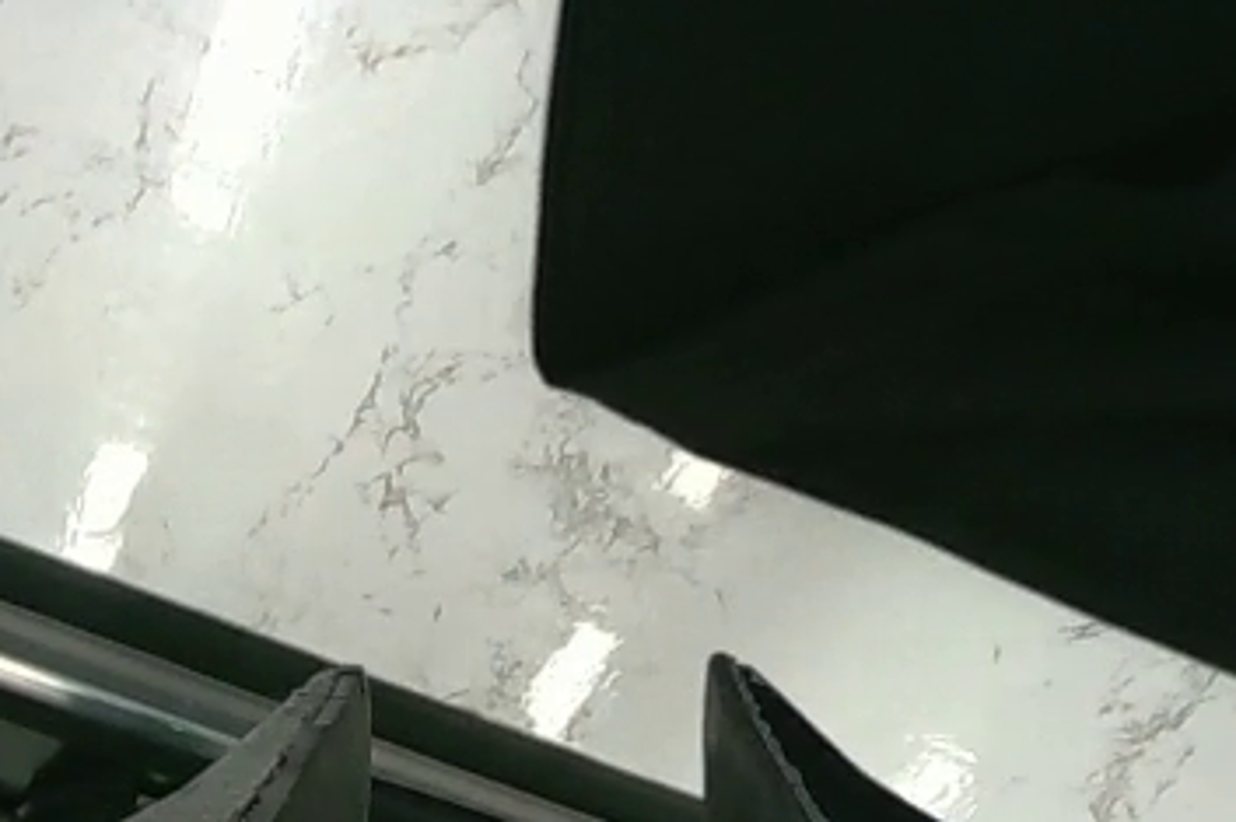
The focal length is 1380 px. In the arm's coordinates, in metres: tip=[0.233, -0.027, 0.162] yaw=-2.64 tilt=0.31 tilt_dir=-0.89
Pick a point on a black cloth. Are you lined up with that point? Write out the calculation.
Black cloth: at (1097, 166)
Spot straight below the gripper: (580, 209)
Gap right in the image ≈ 0.098 m
Gap up in the image ≈ 0.014 m
Image right, in the arm's axes = (cos(yaw), sin(yaw)) = (cos(-2.64), sin(-2.64)) = (-0.877, -0.481)
Image up, in the arm's axes = (-sin(yaw), cos(yaw)) = (0.481, -0.877)
Move = gap right × image right + gap up × image up = 0.098 × (-0.877, -0.481) + 0.014 × (0.481, -0.877) = (-0.079, -0.059) m
Goal = tip + move = (0.233, -0.027) + (-0.079, -0.059) = (0.154, -0.086) m
Distance to move = √((-0.079)² + (-0.059)²) = 0.099 m
Lined up (within 0.02 m)? 0.099 ≥ 0.02, so no
